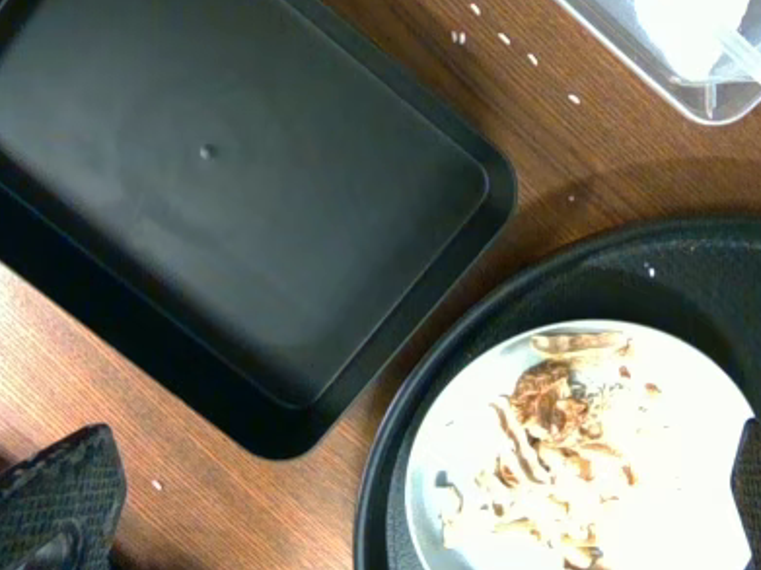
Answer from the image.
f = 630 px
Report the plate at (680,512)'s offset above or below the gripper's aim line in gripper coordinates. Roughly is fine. down 214 mm
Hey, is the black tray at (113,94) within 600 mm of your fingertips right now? yes
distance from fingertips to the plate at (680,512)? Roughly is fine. 303 mm
